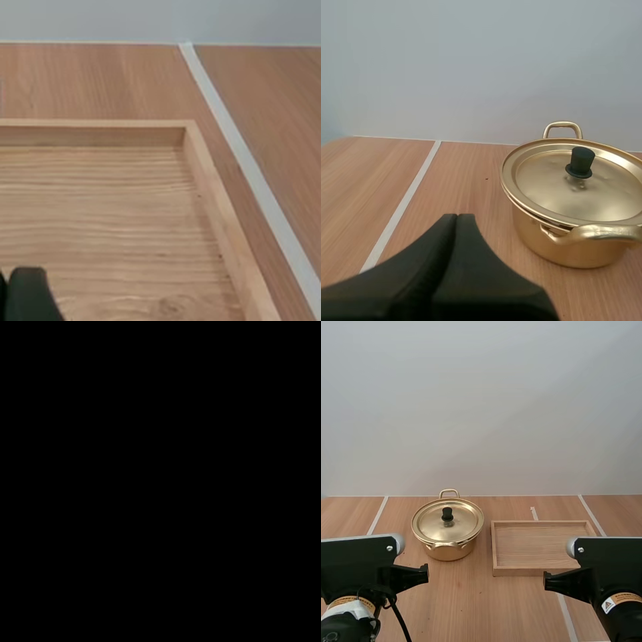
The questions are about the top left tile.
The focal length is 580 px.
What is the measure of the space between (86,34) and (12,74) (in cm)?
8.4

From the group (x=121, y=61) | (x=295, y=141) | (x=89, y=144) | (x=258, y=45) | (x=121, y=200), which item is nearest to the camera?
(x=121, y=200)

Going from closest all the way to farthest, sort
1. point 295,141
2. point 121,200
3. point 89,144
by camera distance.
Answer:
point 121,200 → point 89,144 → point 295,141

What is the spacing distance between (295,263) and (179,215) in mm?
64

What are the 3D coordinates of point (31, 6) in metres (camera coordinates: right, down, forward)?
(-0.104, -0.125, 0.453)

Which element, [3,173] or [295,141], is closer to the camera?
[3,173]

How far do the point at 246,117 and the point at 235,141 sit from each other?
3.3 centimetres

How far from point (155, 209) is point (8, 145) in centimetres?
9.8

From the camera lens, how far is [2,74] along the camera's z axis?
42.5 cm

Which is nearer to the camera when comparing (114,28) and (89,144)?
(89,144)

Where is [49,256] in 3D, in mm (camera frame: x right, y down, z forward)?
(-54, 47, 278)

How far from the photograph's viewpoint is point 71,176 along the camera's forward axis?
0.328 metres

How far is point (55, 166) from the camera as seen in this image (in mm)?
333

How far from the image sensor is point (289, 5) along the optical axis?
50.3cm

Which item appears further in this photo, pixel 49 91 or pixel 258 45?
pixel 258 45

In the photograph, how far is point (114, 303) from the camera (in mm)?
263

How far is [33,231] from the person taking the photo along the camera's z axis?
0.950ft

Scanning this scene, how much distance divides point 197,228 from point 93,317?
8.1cm

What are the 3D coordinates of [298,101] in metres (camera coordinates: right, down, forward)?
(0.102, -0.045, 0.451)

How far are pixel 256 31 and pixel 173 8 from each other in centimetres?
8.0

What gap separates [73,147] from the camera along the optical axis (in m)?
0.349

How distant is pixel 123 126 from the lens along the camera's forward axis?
0.350 meters

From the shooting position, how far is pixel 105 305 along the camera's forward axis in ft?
0.859
